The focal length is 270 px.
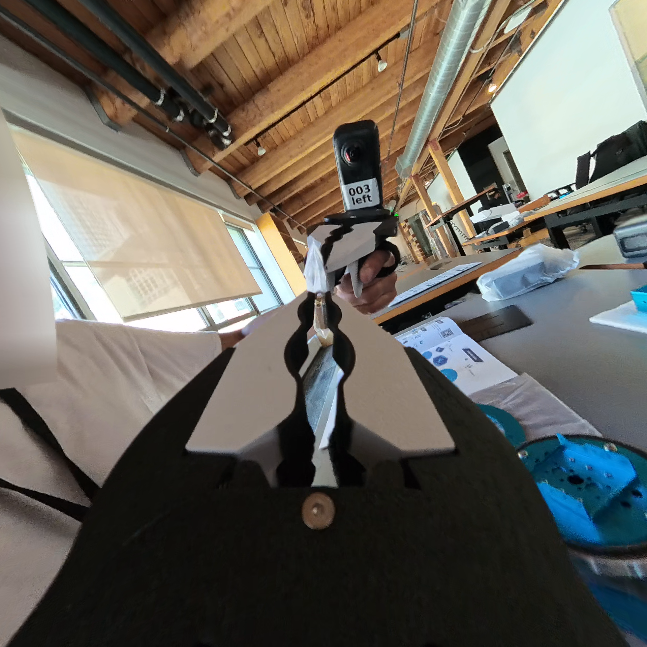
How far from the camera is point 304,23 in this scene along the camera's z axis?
9.183 ft

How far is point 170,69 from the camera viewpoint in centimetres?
208.8

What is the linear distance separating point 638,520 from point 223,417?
221 mm

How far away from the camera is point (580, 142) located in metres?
4.392

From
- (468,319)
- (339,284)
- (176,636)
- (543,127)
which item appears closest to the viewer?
(176,636)

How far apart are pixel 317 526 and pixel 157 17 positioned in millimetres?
3529

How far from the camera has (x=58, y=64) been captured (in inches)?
84.28

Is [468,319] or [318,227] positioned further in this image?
[468,319]

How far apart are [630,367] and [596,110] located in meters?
6.093

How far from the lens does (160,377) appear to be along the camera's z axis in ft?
1.243

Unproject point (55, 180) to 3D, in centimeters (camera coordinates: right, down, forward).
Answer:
(-177.8, -94.8, 180.3)

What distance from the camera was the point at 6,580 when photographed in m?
0.166

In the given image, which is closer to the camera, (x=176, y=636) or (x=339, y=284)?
(x=176, y=636)

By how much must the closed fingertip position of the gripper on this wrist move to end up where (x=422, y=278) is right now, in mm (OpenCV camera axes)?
(629, -270, 1566)

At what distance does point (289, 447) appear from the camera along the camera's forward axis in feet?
0.236

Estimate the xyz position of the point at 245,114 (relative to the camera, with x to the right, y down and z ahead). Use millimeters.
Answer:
(-969, -2602, 3372)

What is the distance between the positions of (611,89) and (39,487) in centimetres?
630.9

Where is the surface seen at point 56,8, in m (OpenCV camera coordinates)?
(-1.476, -1.736, 1.498)

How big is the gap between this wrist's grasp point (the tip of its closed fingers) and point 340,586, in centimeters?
12.4

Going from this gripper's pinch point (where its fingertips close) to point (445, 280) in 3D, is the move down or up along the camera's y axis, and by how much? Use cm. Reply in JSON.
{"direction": "up", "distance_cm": 17.8}

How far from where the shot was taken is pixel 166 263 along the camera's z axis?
2426mm

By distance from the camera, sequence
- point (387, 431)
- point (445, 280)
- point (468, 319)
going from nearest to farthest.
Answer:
point (387, 431) → point (468, 319) → point (445, 280)

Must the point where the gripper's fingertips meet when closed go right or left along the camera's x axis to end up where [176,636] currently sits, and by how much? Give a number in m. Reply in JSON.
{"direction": "left", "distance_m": 0.019}

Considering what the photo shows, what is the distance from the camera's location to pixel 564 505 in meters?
0.165

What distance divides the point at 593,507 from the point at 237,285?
354.2 cm

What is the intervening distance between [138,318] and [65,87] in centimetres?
208.6
